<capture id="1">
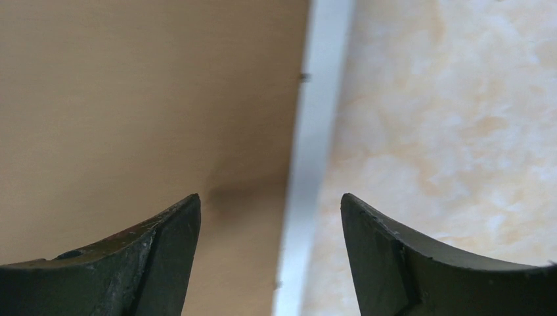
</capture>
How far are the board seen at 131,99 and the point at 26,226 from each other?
9.5 cm

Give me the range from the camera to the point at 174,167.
16.2 cm

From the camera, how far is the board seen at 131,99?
14.6 cm

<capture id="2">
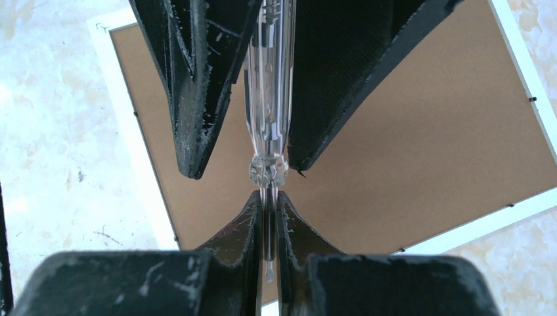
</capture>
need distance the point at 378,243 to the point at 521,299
18.7 cm

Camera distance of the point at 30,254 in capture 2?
28.2 cm

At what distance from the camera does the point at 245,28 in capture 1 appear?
14.5 cm

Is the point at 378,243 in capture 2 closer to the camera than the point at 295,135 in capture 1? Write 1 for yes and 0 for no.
0

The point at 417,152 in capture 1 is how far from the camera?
18.9 cm

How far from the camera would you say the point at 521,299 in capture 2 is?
31.6 cm

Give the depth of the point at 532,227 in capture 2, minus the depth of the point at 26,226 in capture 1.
16.8 cm

